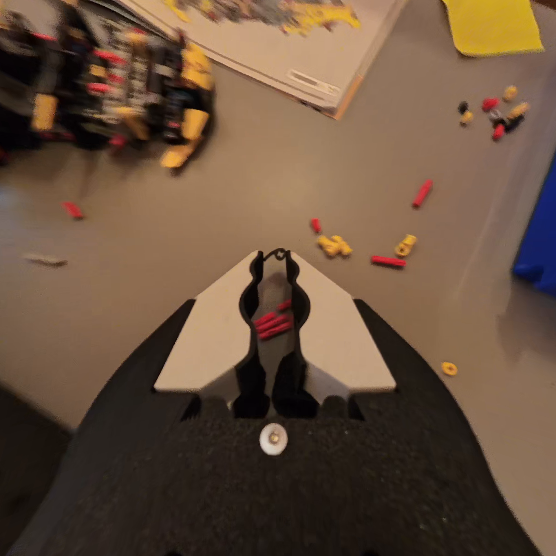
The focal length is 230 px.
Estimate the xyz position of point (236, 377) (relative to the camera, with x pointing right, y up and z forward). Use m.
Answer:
(-0.012, -0.029, 0.068)

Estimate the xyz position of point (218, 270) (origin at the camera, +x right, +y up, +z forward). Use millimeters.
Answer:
(-44, 6, 171)

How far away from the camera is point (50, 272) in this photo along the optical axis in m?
0.169

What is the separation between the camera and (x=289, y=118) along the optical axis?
193mm

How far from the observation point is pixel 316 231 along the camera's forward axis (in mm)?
176

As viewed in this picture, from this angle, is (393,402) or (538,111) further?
(538,111)

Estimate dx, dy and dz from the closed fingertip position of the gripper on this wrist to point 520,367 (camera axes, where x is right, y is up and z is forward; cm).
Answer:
(16.6, -7.6, 0.6)

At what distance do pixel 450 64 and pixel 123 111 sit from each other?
27.0cm

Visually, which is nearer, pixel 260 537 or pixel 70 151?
pixel 260 537

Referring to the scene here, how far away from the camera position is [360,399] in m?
0.061

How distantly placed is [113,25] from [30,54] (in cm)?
6.0

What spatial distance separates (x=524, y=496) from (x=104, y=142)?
383mm

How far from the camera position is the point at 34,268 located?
0.555 ft

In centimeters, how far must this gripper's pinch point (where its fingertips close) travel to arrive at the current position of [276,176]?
7.3

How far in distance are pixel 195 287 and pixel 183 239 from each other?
3.8 centimetres

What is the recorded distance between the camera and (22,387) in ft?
0.507

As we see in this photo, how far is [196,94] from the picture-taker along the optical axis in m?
0.174

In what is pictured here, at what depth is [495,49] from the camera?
205 mm

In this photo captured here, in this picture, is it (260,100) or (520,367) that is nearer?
(520,367)

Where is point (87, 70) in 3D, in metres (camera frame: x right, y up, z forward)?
(-0.137, 0.149, 0.167)

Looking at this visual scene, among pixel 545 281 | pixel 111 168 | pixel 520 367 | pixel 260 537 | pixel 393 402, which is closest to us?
pixel 260 537

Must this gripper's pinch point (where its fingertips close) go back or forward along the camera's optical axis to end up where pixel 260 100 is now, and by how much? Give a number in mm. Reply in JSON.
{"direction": "forward", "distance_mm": 44}

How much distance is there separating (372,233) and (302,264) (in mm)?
87

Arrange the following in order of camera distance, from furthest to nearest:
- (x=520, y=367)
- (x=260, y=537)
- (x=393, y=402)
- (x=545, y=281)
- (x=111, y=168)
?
(x=111, y=168) > (x=520, y=367) > (x=545, y=281) > (x=393, y=402) > (x=260, y=537)

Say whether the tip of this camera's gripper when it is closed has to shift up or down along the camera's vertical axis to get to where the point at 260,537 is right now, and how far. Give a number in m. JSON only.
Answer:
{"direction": "down", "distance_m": 0.057}

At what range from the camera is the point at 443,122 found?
19.3 cm

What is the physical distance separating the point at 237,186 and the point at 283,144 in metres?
0.051
